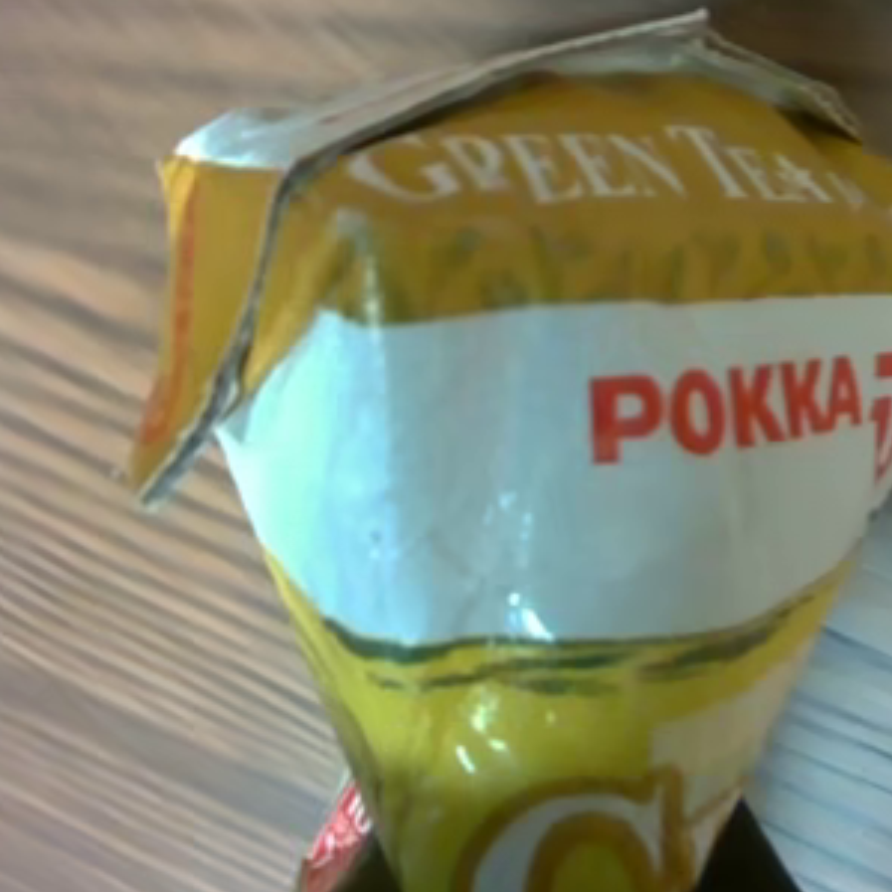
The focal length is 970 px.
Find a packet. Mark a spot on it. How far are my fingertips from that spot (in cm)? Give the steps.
Where the fingertips would meet: at (565, 756), depth ≈ 9.5 cm
Packet: at (571, 305), depth ≈ 5.7 cm
Forward = object depth − fingertip depth = 5.7 − 9.5 = -3.8 cm
Right of the fingertips ≈ 0.0 cm
Down from the fingertips ≈ -4.0 cm
Straight-line distance = √(forward² + right² + down²) = √((-3.8)² + 0.0² + (-4.0)²) = 5.5 cm
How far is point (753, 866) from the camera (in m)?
0.063
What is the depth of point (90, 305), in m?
0.132
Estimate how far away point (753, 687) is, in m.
0.063
